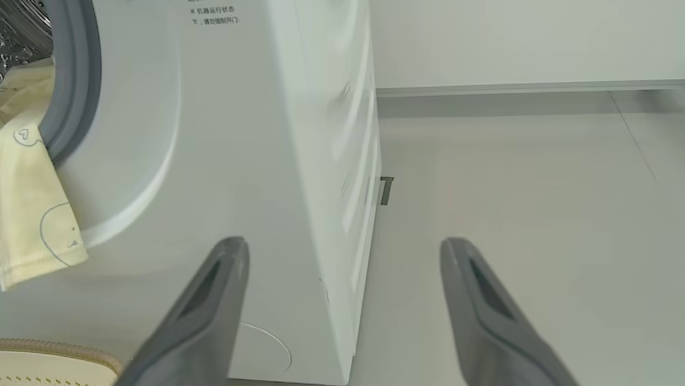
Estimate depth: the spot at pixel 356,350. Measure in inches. Around 23.4 inches.
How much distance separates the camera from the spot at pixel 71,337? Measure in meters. Approximately 0.521 meters.
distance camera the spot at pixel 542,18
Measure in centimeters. Approximately 88.7 centimeters.
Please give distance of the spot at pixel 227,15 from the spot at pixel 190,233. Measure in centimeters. Looks like 18.3 centimeters.
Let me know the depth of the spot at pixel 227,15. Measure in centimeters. It's 29.6 centimeters away.
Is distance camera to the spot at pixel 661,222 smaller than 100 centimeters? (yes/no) yes
